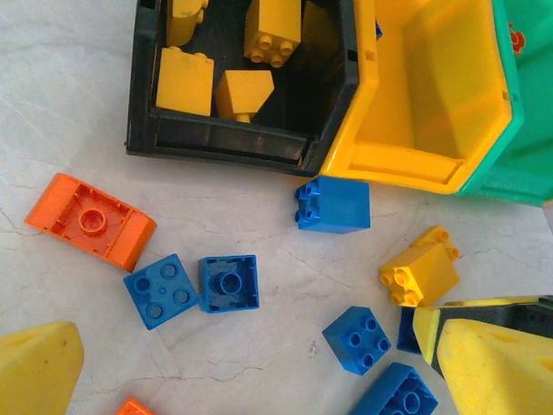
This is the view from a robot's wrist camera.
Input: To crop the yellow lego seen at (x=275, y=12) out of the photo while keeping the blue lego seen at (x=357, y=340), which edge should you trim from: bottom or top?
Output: Top.
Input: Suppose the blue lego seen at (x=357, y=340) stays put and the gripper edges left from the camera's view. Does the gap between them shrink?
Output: No.
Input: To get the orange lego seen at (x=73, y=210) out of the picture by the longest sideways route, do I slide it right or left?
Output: Right.
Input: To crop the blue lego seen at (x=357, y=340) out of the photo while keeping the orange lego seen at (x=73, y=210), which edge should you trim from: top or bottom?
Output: Bottom.
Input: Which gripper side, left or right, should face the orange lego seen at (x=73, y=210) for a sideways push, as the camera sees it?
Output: Left.
